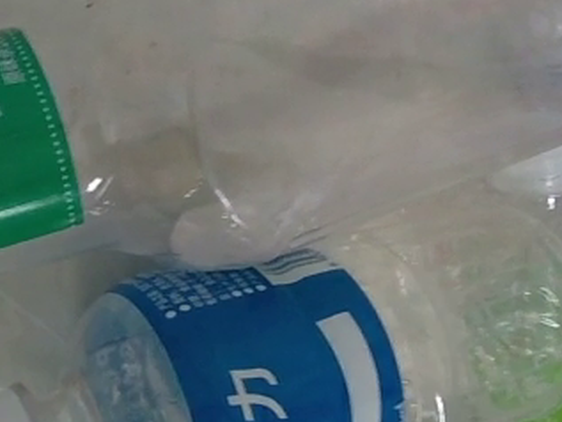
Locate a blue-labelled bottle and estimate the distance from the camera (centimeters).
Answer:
[247, 412], 12.5 centimeters

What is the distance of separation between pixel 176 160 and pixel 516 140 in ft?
0.297

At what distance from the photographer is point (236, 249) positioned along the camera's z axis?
131mm

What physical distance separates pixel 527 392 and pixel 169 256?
114mm

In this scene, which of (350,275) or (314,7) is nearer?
(314,7)

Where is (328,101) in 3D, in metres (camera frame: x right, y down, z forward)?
(0.009, -0.021, 0.131)

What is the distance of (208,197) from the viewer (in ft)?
0.403

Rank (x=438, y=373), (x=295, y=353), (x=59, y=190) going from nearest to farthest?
(x=59, y=190)
(x=295, y=353)
(x=438, y=373)

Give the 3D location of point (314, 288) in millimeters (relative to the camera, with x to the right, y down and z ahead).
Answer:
(7, 16, 145)

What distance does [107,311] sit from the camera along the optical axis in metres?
0.145

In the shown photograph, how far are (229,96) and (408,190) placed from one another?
0.049 m

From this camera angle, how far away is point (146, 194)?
0.120m

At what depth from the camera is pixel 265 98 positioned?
12.4 cm

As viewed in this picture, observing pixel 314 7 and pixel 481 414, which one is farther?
pixel 481 414

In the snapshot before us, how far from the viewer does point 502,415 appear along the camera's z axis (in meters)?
0.184

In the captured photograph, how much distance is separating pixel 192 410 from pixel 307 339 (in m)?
0.026

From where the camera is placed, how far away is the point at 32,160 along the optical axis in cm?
11.0

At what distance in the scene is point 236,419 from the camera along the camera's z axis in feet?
0.405
